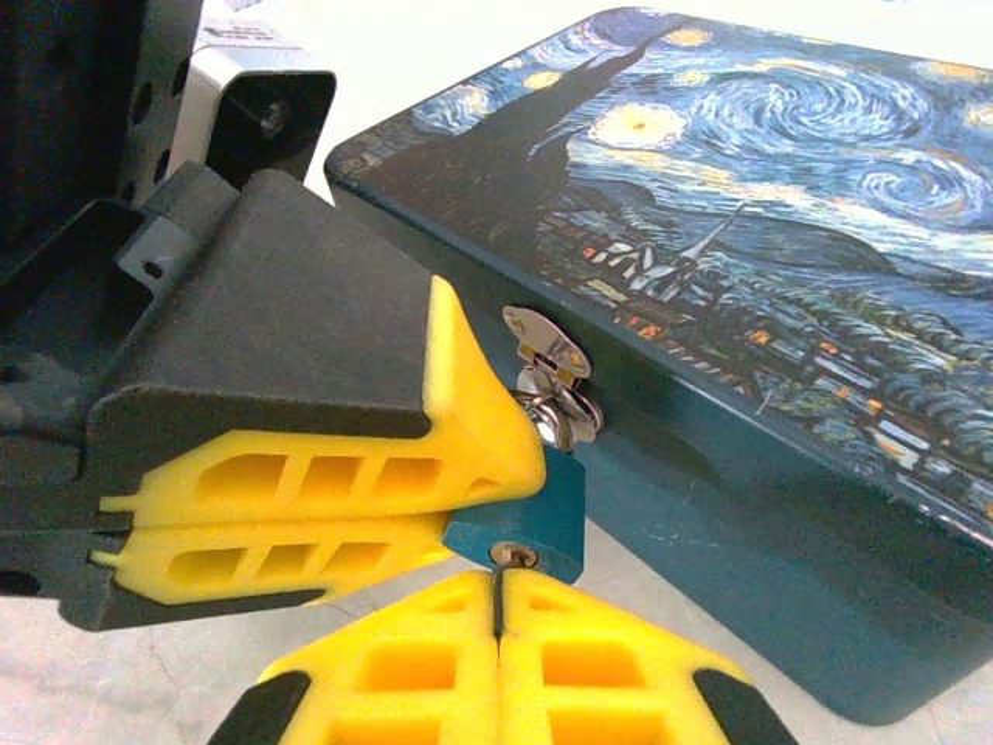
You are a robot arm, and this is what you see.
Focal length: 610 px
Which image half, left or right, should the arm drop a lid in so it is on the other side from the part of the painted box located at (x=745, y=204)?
left

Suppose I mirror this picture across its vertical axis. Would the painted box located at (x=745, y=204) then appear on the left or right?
left

